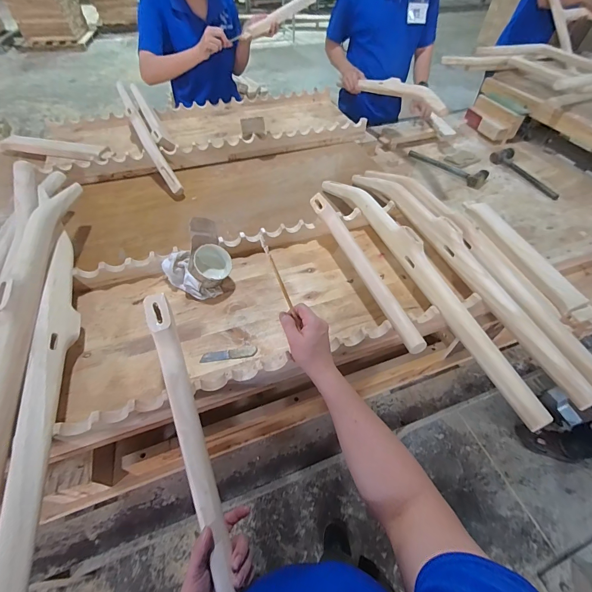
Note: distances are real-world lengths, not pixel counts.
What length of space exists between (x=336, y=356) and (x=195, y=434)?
0.267 metres

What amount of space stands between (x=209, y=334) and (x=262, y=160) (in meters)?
0.716

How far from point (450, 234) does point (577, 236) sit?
2.268ft

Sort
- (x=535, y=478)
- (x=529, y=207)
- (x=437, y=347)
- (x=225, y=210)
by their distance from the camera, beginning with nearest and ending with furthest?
(x=437, y=347), (x=225, y=210), (x=529, y=207), (x=535, y=478)

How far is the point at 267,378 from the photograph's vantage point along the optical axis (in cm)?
53.9

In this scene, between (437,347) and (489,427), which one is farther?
(489,427)

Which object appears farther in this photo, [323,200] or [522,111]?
[522,111]

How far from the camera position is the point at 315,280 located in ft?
2.293

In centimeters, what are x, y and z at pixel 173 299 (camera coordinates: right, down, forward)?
(-25.7, 0.7, 65.6)

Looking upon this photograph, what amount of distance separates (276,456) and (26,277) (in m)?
0.570

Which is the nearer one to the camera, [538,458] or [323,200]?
[323,200]

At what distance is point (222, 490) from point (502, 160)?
1579 millimetres

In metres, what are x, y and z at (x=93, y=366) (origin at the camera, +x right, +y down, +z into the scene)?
(-0.360, 0.124, 0.556)

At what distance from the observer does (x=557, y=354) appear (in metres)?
0.509

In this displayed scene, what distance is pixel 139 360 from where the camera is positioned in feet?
1.866

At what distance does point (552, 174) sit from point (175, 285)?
62.72 inches

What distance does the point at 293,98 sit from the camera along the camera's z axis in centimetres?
128.5

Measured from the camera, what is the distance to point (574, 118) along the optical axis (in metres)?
1.280

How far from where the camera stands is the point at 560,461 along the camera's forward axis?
131.4 cm

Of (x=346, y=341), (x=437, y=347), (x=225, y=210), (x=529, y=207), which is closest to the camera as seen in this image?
(x=346, y=341)

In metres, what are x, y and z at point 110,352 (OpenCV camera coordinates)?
(-0.342, 0.104, 0.576)

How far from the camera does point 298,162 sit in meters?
1.061

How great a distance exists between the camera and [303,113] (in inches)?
49.13
